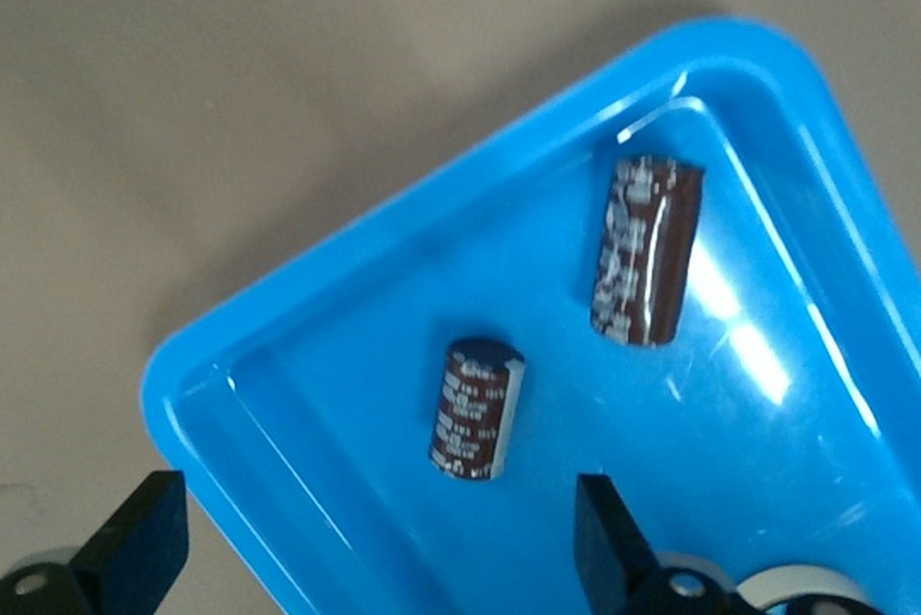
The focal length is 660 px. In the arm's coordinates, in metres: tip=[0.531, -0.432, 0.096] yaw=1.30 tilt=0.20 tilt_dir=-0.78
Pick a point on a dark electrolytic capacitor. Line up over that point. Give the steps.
Dark electrolytic capacitor: pixel (482, 372)
Going straight down, the gripper lands at: (420, 349)
Error right in the picture ≈ 0.024 m
Error up in the picture ≈ 0.004 m
Picture right, in the arm's axes = (cos(yaw), sin(yaw)) = (cos(1.30), sin(1.30)) = (0.267, 0.964)
Picture up, in the arm's axes = (-sin(yaw), cos(yaw)) = (-0.964, 0.267)
Move = error right × picture right + error up × picture up = 0.024 × (0.267, 0.964) + 0.004 × (-0.964, 0.267) = (0.003, 0.024) m
Target = tip + move = (0.531, -0.432) + (0.003, 0.024) = (0.534, -0.408) m
Distance to move = √(0.003² + 0.024²) = 0.024 m
Lined up to begin with (within 0.02 m)? 0.024 ≥ 0.02, so no
